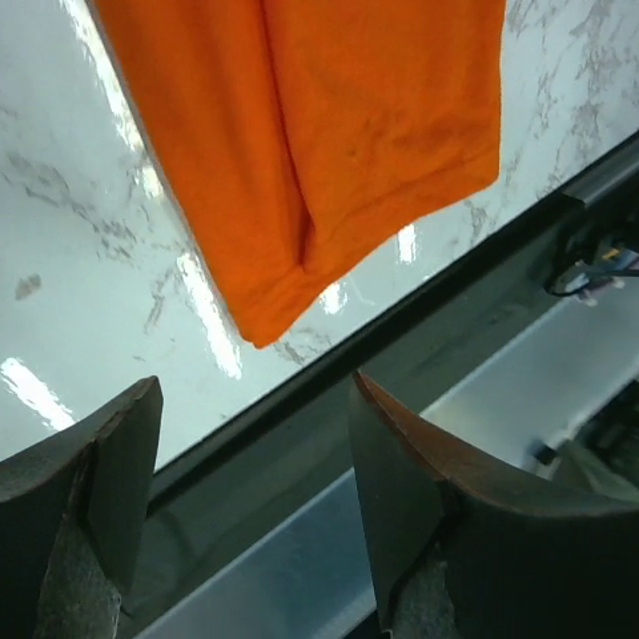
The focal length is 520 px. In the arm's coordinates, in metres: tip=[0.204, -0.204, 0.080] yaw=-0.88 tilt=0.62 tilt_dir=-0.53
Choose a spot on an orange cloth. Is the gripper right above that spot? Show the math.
Orange cloth: pixel (312, 125)
Spot straight below the gripper: (137, 264)
Gap right in the picture ≈ 0.069 m
Gap up in the picture ≈ 0.043 m
Picture right, in the arm's axes = (cos(yaw), sin(yaw)) = (cos(-0.88), sin(-0.88)) = (0.637, -0.771)
Picture up, in the arm's axes = (-sin(yaw), cos(yaw)) = (0.771, 0.637)
Move = gap right · picture right + gap up · picture up = 0.069 · (0.637, -0.771) + 0.043 · (0.771, 0.637) = (0.077, -0.026) m
New position = tip + move = (0.204, -0.204) + (0.077, -0.026) = (0.281, -0.230) m
Length of the move = √(0.077² + (-0.026)²) = 0.081 m
Lined up (within 0.02 m)? 0.081 ≥ 0.02, so no
